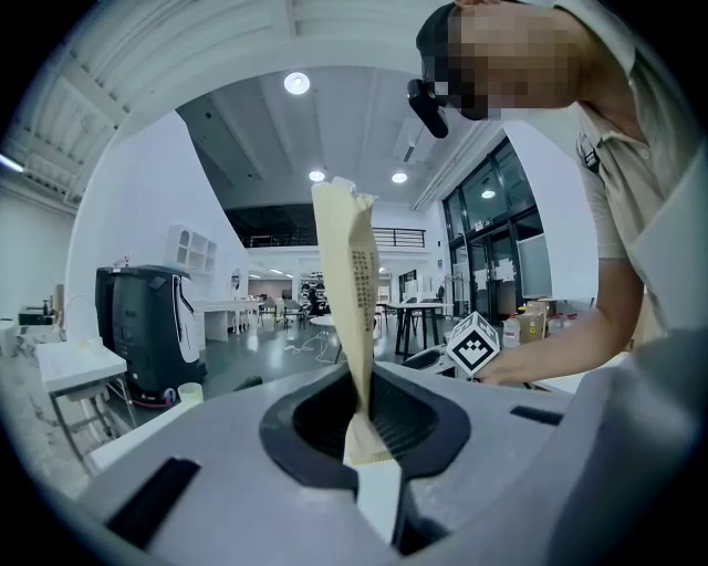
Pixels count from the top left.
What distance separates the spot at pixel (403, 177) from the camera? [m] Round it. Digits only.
5.1
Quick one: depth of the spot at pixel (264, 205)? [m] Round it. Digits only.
6.4
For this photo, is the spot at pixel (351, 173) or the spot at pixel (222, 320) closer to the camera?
spot at pixel (222, 320)
